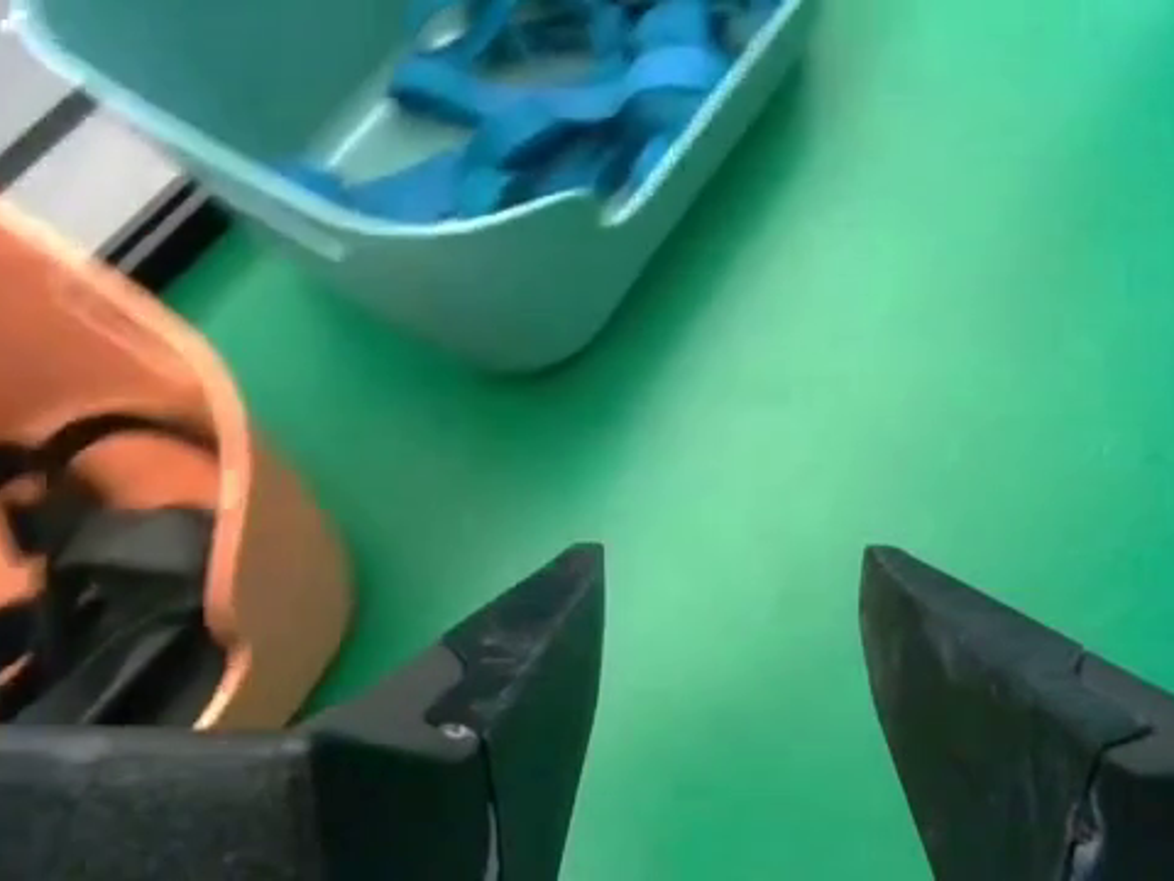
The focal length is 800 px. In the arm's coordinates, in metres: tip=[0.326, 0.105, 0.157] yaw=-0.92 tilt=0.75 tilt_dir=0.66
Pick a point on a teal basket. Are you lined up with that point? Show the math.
Teal basket: pixel (250, 81)
Going straight down, the gripper lands at: (680, 701)
Gap right in the image ≈ -0.162 m
Gap up in the image ≈ 0.226 m
Image right, in the arm's axes = (cos(yaw), sin(yaw)) = (cos(-0.92), sin(-0.92)) = (0.606, -0.796)
Image up, in the arm's axes = (-sin(yaw), cos(yaw)) = (0.796, 0.606)
Move = gap right × image right + gap up × image up = -0.162 × (0.606, -0.796) + 0.226 × (0.796, 0.606) = (0.082, 0.266) m
Target = tip + move = (0.326, 0.105) + (0.082, 0.266) = (0.408, 0.371) m
Length of the move = √(0.082² + 0.266²) = 0.278 m
Lined up (within 0.02 m)? 0.278 ≥ 0.02, so no
